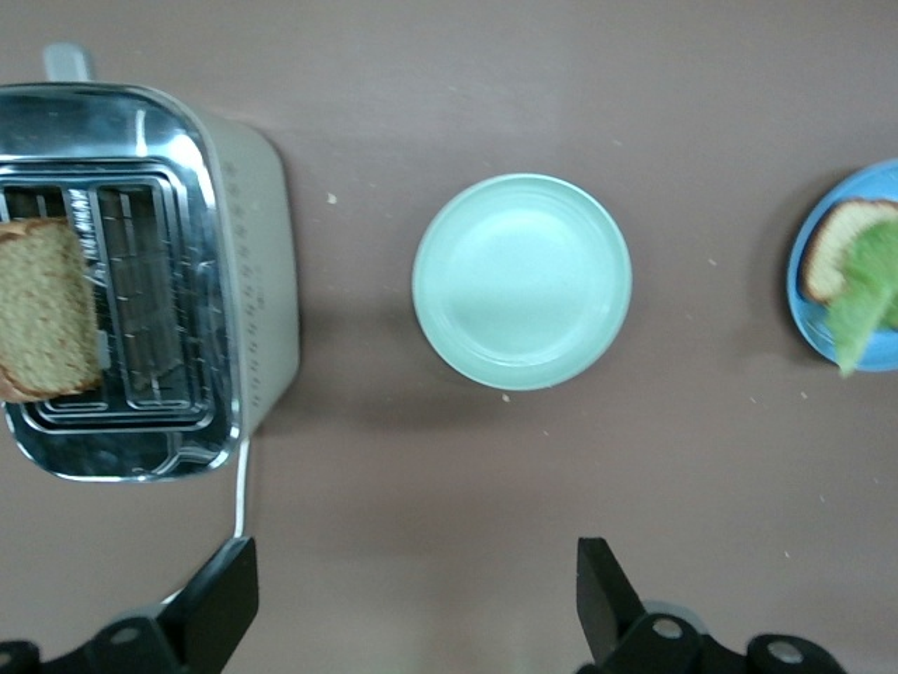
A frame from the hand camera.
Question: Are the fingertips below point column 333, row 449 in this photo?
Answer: Yes.

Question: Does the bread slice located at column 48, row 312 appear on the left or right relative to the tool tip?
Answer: Left.

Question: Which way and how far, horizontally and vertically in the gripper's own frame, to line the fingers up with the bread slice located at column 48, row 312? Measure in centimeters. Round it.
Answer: 23 cm left, 7 cm up.

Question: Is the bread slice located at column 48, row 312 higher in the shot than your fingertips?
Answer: Yes.

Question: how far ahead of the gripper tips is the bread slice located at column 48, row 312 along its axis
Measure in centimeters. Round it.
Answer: About 16 cm.

